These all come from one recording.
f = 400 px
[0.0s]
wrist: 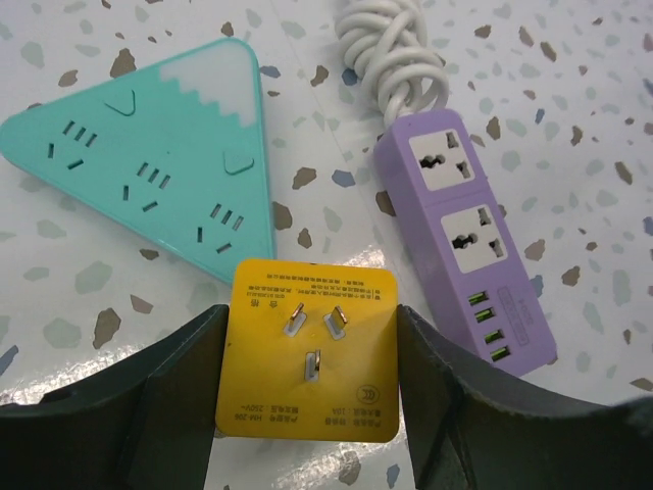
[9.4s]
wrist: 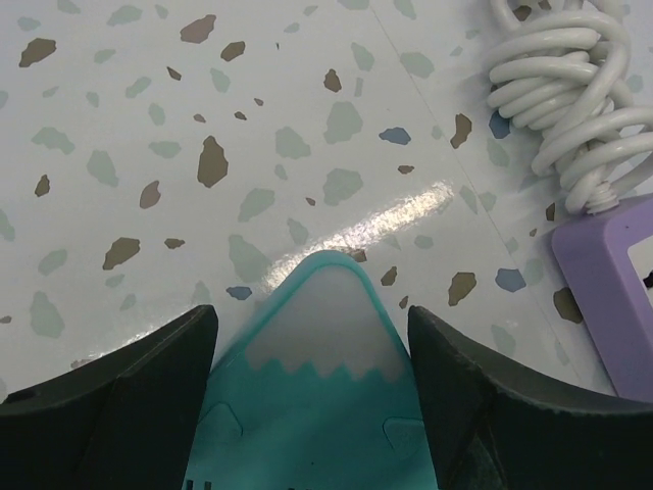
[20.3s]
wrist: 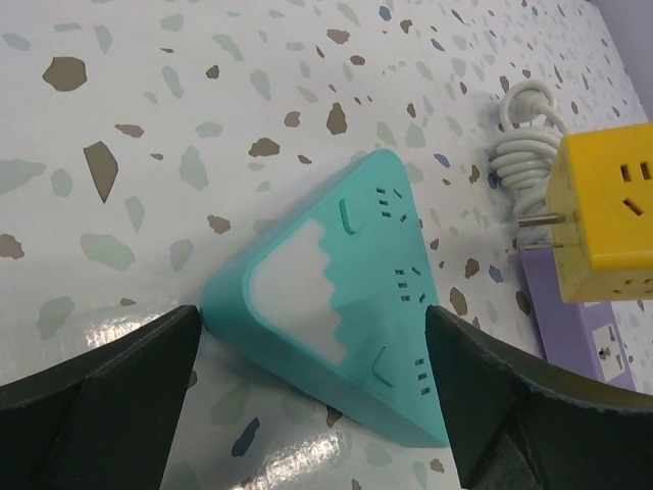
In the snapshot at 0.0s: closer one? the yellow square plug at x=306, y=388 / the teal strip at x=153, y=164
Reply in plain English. The yellow square plug is closest.
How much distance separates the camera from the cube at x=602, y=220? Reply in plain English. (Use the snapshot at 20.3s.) Around 14.4 cm.
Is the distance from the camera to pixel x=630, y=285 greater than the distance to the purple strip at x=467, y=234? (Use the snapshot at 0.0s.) Yes
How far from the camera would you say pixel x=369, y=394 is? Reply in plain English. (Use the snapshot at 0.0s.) About 12.9 cm from the camera.
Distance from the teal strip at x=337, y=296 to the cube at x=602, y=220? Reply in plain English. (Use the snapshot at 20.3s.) Roughly 10.2 cm in a straight line.
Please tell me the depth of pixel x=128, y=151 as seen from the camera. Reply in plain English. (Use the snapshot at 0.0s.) It's about 19.6 cm away.
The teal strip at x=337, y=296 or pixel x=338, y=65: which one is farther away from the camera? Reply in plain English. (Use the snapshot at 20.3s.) Probably pixel x=338, y=65.
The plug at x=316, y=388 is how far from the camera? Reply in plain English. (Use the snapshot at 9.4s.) Close to 16.1 cm.
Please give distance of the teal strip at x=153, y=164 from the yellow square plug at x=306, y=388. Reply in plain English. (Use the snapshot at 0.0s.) Estimated: 13.7 cm.
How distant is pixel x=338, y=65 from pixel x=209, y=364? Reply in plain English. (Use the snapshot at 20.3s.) It's about 20.3 cm.
